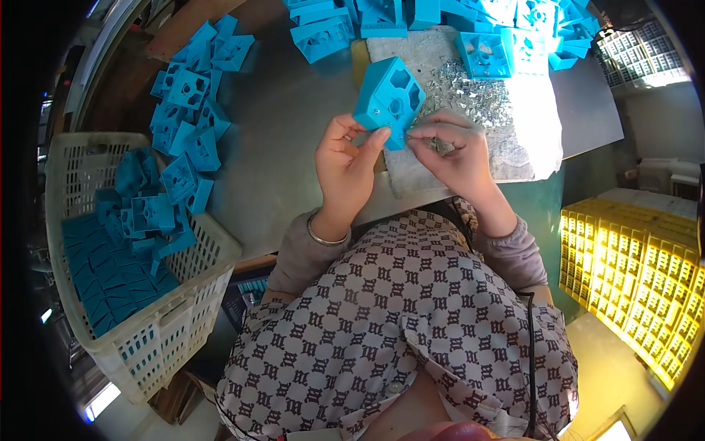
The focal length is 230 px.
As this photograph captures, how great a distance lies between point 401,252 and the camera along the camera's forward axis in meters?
0.270

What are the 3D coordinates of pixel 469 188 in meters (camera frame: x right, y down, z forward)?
(0.115, -0.030, 0.247)

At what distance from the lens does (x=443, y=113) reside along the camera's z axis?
0.237 metres

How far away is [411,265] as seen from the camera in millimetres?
255

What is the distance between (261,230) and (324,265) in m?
0.208

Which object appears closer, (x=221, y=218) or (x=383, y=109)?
(x=383, y=109)

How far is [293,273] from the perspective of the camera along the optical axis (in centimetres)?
30.8

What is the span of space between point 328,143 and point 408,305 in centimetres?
19.2

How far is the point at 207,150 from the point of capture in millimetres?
350

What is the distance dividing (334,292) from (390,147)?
180mm

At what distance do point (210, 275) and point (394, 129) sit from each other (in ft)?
1.177

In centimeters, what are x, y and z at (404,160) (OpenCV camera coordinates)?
(5.2, -8.4, 34.7)

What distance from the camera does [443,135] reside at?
0.751 feet

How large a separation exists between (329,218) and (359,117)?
120 millimetres

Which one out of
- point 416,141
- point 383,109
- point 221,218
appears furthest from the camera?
point 221,218

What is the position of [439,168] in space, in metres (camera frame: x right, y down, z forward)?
(0.077, -0.051, 0.245)

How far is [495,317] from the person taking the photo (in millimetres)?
193

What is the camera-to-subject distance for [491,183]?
0.807ft

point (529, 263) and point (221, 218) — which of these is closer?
point (529, 263)

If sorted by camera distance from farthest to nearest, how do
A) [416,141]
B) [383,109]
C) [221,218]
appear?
1. [221,218]
2. [416,141]
3. [383,109]

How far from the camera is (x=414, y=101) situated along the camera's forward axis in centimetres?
26.6

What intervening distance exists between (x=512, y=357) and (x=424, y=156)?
24.0 centimetres
